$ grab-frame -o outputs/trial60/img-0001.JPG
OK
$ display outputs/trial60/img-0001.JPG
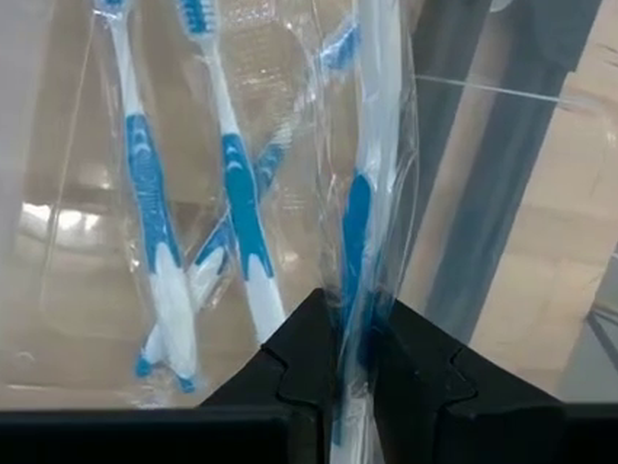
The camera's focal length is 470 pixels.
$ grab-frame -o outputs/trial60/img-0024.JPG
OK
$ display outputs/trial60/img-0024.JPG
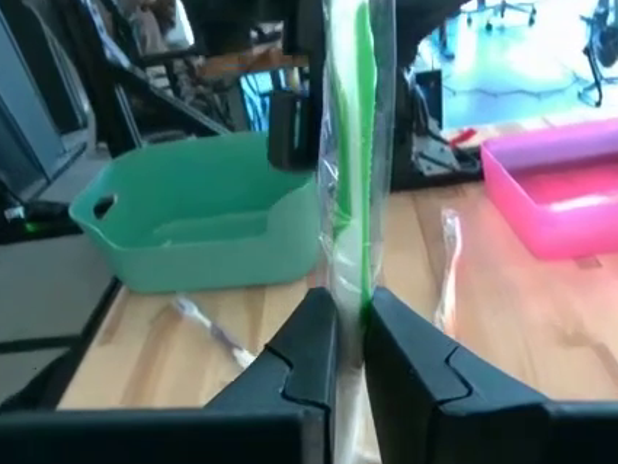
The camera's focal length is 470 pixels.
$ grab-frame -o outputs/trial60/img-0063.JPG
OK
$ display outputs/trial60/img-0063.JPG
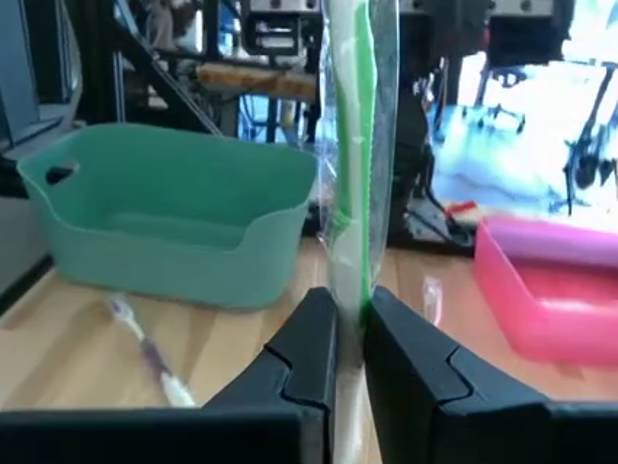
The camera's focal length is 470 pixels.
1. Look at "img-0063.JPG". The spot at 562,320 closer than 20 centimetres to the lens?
nope
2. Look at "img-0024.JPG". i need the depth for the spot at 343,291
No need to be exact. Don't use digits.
ten centimetres
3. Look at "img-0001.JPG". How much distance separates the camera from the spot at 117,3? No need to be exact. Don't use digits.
sixteen centimetres
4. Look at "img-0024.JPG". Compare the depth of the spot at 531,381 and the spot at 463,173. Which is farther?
the spot at 463,173
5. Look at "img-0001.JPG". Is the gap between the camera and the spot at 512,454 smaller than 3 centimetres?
nope
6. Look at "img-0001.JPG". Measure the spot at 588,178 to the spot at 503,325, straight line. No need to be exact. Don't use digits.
ten centimetres
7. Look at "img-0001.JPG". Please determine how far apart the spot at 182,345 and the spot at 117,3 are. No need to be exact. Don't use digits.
thirteen centimetres
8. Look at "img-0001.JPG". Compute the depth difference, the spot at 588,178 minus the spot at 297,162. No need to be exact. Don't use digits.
eight centimetres
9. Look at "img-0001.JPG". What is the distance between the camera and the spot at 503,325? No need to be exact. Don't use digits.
twenty-nine centimetres
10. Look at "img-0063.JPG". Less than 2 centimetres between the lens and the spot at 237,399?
nope
